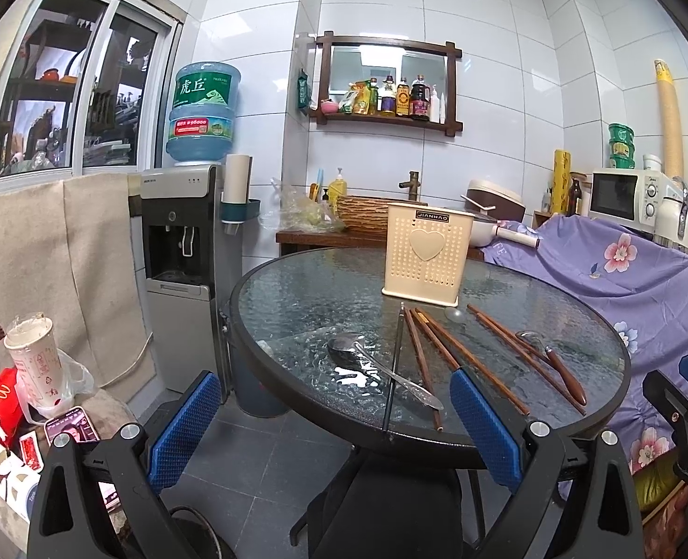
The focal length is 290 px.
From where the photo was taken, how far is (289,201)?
1060mm

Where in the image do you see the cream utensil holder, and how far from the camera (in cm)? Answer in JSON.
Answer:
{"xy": [428, 257], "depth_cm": 44.4}

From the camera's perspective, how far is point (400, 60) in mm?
1182

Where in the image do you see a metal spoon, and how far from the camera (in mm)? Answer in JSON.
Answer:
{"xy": [418, 391], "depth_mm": 233}

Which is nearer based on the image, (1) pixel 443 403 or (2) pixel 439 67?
(1) pixel 443 403

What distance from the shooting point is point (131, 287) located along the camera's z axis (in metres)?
0.846

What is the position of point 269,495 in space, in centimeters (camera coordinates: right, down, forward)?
(-22.8, 67.3, 68.7)

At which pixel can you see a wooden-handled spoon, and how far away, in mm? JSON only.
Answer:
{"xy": [554, 364], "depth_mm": 268}

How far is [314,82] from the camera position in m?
1.246

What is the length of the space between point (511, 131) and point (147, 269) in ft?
6.125

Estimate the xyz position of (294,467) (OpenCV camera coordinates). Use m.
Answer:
(-0.163, 0.634, 0.810)

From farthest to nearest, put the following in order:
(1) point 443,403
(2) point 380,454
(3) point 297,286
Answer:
(3) point 297,286 > (1) point 443,403 > (2) point 380,454

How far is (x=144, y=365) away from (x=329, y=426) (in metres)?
1.096

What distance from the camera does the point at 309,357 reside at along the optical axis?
0.296 m

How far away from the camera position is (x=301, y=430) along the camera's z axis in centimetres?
97.9

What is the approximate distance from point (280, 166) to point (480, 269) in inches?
31.60

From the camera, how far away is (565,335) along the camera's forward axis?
0.364 m

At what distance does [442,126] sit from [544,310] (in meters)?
1.105

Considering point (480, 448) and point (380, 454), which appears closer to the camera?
point (480, 448)

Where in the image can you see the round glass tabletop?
[290, 296]

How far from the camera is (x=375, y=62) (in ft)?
3.935
